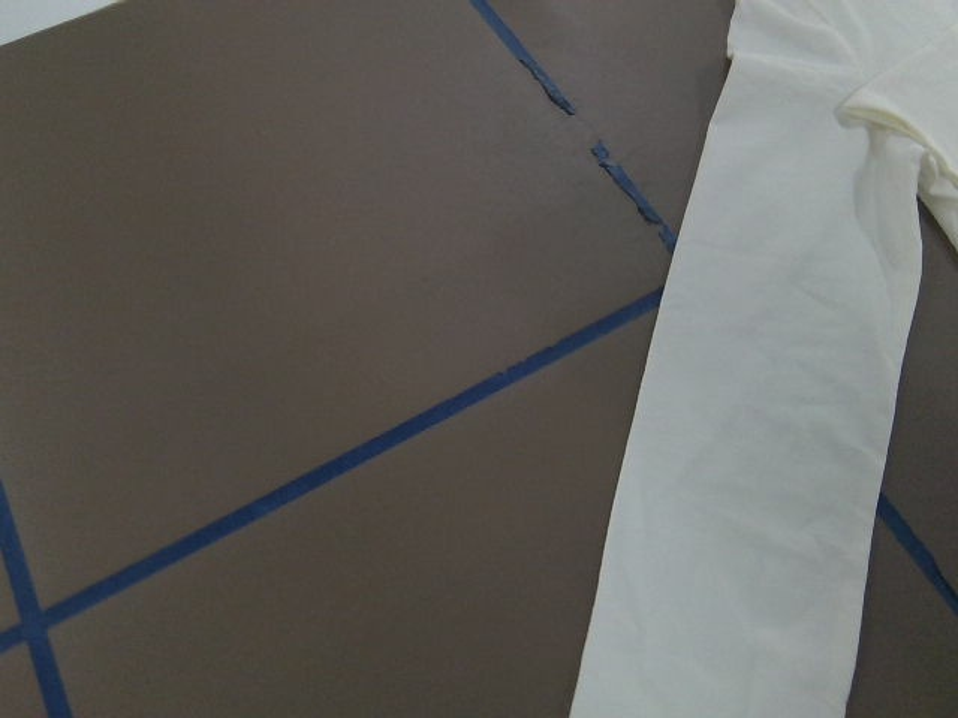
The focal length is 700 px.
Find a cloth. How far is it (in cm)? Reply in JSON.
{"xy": [726, 614], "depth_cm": 34.4}
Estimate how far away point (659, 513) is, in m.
0.364
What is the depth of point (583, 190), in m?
0.443
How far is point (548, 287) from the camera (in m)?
0.416
